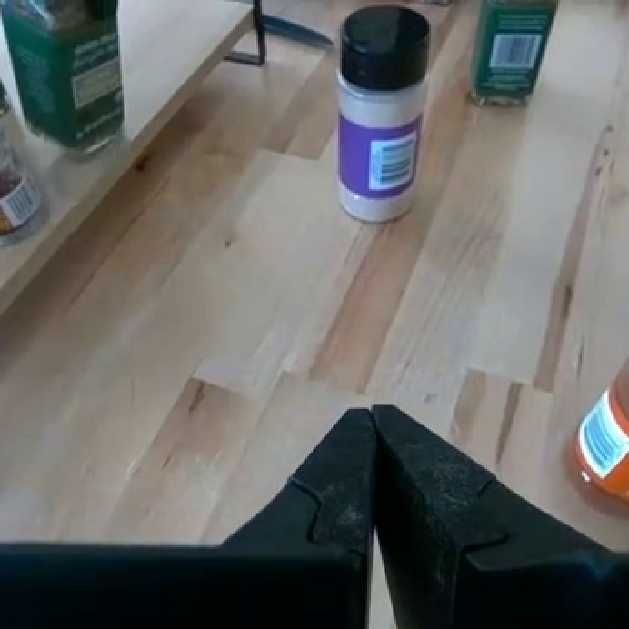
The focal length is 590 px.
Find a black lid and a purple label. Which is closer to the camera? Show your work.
Black lid: pixel (384, 29), depth ≈ 28.6 cm
Purple label: pixel (375, 151), depth ≈ 32.2 cm
Comparison: 28.6 < 32.2
Closer to the camera: black lid
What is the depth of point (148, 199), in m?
0.39
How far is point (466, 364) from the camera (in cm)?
30.5
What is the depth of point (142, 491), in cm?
27.4
